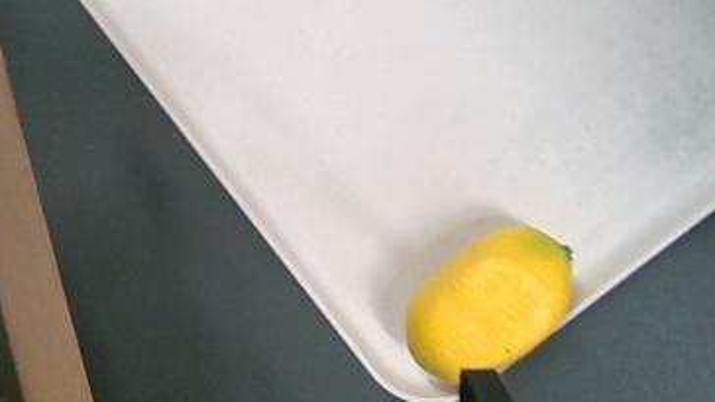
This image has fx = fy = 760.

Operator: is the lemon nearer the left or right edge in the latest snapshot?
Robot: Right
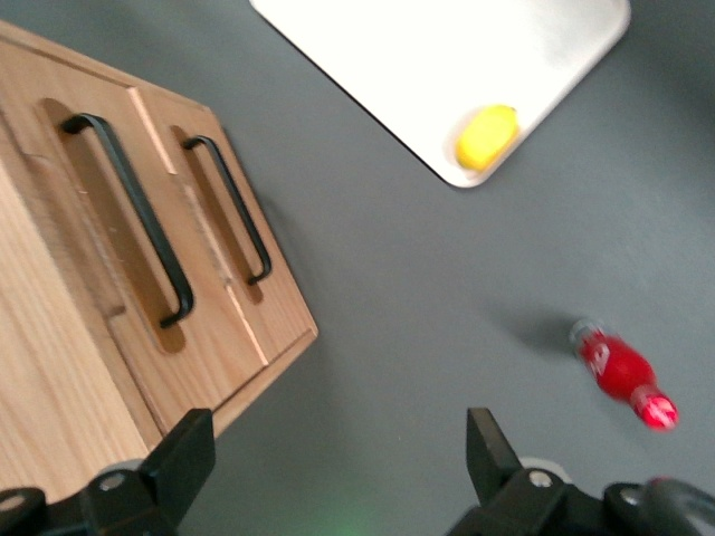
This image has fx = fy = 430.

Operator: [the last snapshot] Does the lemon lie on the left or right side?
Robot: Right
